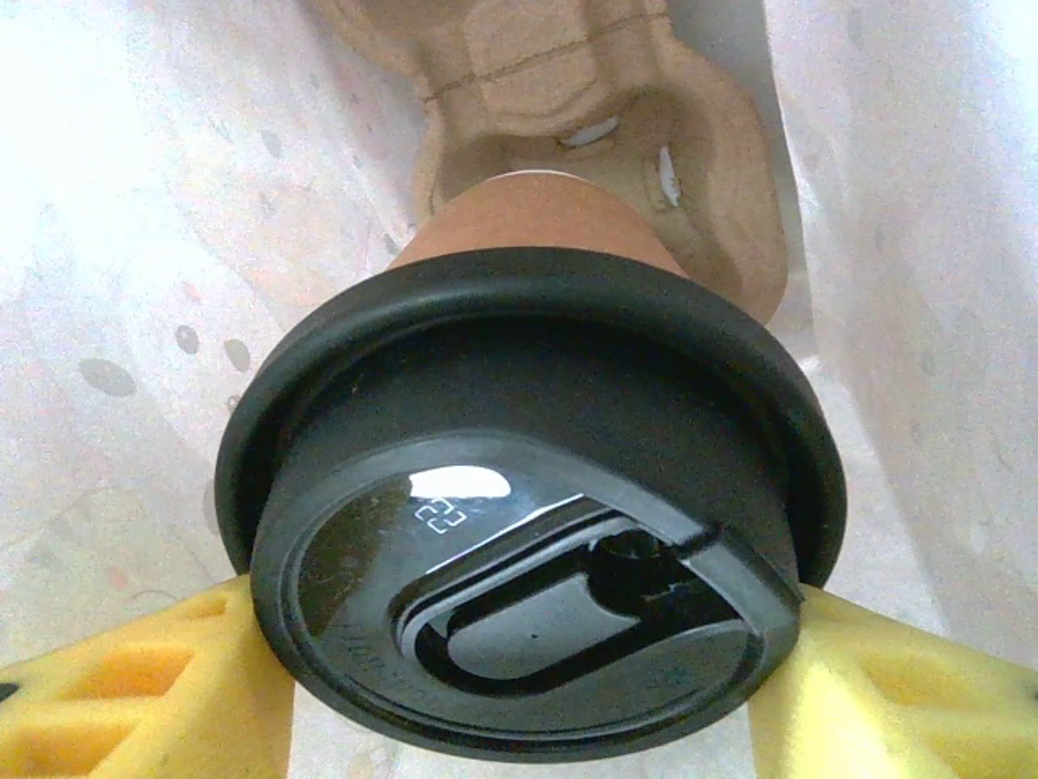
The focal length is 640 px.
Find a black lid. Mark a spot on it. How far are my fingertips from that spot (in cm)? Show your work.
Where the fingertips would meet: at (525, 617), depth ≈ 9.4 cm
Black lid: at (542, 479), depth ≈ 6.5 cm
Ahead = object depth - fingertip depth = 6.5 - 9.4 = -2.9 cm
Right of the fingertips ≈ 0.1 cm
Down from the fingertips ≈ -2.4 cm
Distance = √(ahead² + right² + down²) = √((-2.9)² + 0.1² + (-2.4)²) = 3.8 cm
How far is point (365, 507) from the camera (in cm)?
7.3
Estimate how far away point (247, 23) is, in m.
0.218
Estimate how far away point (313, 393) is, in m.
0.081
